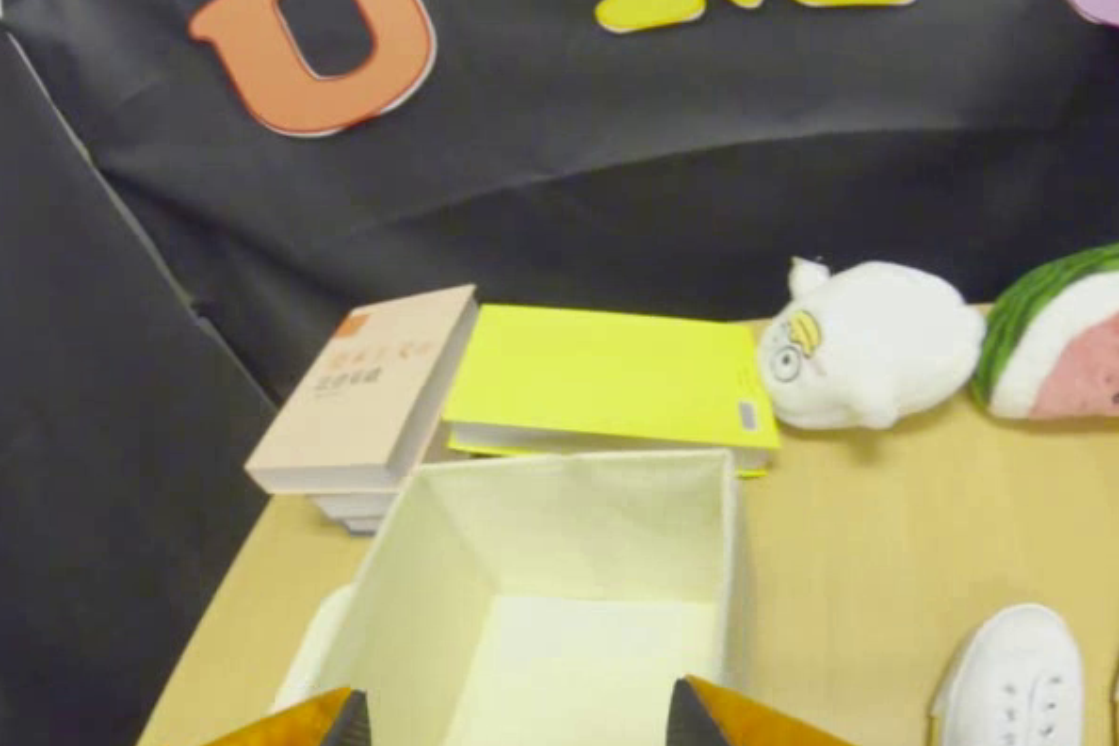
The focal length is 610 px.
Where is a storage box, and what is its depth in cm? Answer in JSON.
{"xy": [530, 613], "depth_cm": 43.5}
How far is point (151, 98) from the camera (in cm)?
56.1
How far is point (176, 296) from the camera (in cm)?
80.9
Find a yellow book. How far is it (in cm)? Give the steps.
Location: (581, 377)
Opposite edges: (459, 375), (767, 401)
Apparent span = sqrt((767 - 459)**2 + (401 - 375)**2) = 309 px
Real span ~ 25.7 cm
Distance = focal length * real span / apparent span = 610 * 25.7 / 309 = 50.7 cm
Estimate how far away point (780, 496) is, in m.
0.449
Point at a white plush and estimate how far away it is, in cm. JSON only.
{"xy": [873, 340], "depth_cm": 39.8}
